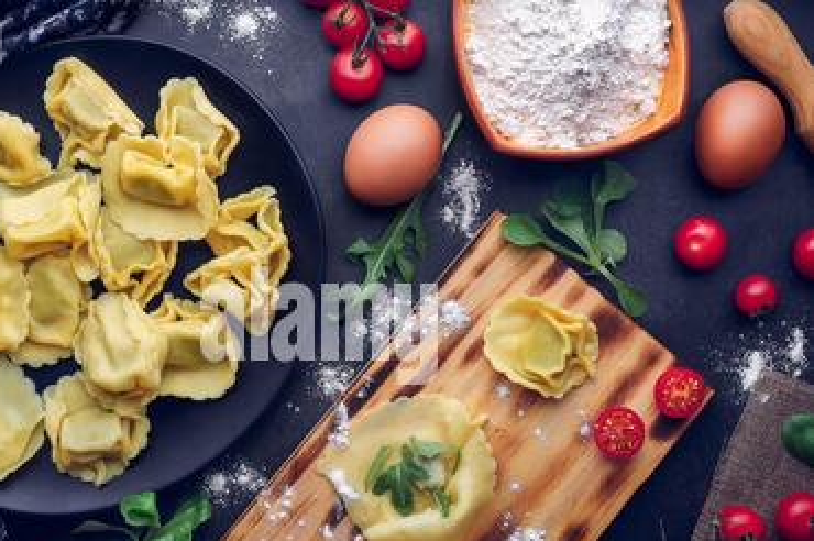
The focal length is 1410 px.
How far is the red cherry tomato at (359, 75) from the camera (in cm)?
76.4
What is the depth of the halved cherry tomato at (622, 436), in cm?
73.9
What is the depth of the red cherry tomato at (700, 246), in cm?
76.2
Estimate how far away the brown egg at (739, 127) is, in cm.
74.2
